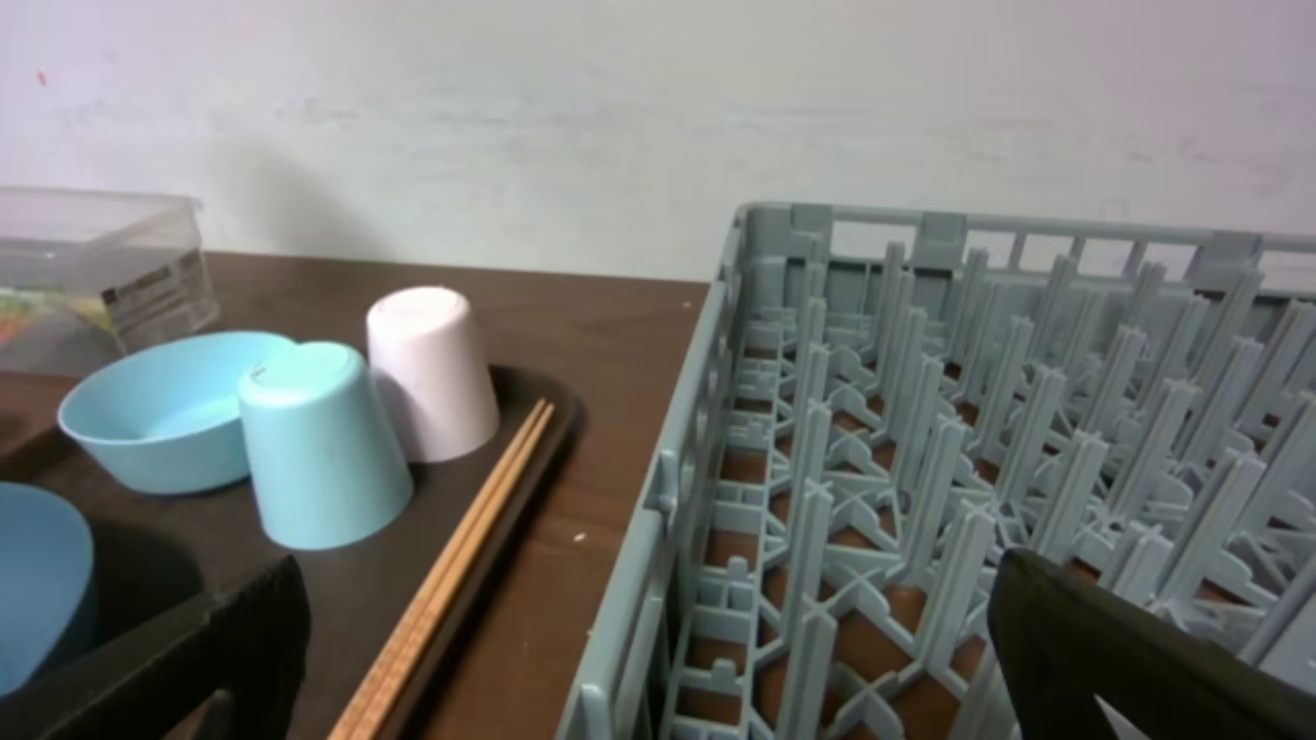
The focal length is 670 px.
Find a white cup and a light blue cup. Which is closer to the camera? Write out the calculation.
White cup: at (426, 356), depth ≈ 35.8 cm
Light blue cup: at (332, 479), depth ≈ 31.3 cm
Compare the depths: 31.3 < 35.8
Closer to the camera: light blue cup
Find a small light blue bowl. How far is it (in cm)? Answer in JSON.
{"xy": [149, 414], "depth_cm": 40.4}
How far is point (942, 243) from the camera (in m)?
0.478
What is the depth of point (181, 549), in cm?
32.6
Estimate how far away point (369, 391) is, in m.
0.323
